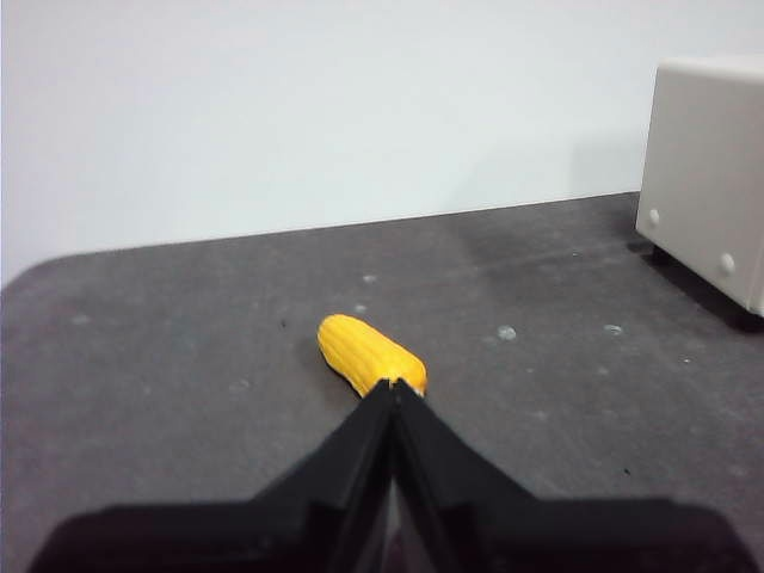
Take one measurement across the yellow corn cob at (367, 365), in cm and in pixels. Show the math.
True size: about 4.5 cm
Edges: (353, 387), (386, 337)
Size in pixels = sqrt((386 - 353)^2 + (387 - 337)^2) = 60 px
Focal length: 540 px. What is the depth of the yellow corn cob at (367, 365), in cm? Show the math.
Depth = focal length * true size / size in pixels = 540 * 4.5 / 60 = 40.5 cm
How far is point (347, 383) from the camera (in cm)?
43.3
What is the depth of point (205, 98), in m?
0.679
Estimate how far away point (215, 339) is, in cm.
51.2
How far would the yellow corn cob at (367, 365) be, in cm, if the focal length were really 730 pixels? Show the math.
Depth = focal length * true size / size in pixels = 730 * 4.5 / 60 = 54.8 cm
